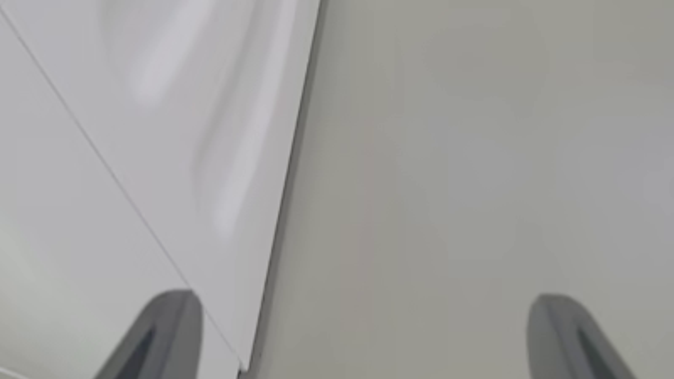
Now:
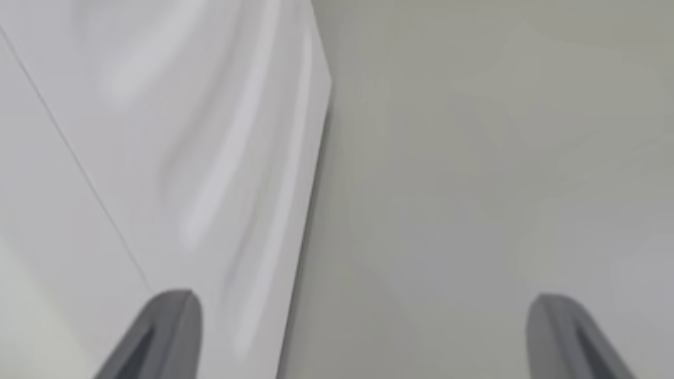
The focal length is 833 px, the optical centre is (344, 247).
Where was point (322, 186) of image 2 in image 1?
[321, 55]
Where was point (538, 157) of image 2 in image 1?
[568, 13]
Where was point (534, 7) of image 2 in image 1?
out of view
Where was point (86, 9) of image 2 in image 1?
out of view
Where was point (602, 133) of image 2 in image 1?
out of view
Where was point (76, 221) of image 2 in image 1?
out of view
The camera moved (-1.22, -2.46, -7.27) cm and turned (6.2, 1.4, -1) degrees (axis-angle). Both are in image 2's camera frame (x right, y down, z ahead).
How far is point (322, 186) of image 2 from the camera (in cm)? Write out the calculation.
Match in image 1: (321, 55)
Lens distortion: small
With the camera's turn undone = (321, 55) rotated by (-6.2, -1.4, 1) degrees = (304, 147)
Shift in y = 147 - 186 = -39 px
Pixels from centre = 147 - 247 = -100 px
Depth = (focal length * move down - pixels from centre * move ahead) / shift = (833 * (-2.46) - (-100) * (-7.27)) / (-39) = (-2049.18 - 727) / (-39) = -2776.18 / (-39) = 71.2 cm
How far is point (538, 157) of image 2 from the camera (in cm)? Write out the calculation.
Match in image 1: (568, 13)
Lens distortion: small
With the camera's turn undone = (568, 13) rotated by (-6.2, -1.4, 1) degrees = (544, 112)
Shift in y = 112 - 157 = -45 px
Pixels from centre = 112 - 247 = -135 px
Depth = (focal length * move down - pixels from centre * move ahead) / shift = (833 * (-2.46) - (-135) * (-7.27)) / (-45) = (-2049.18 - 981.45) / (-45) = -3030.63 / (-45) = 67.3 cm
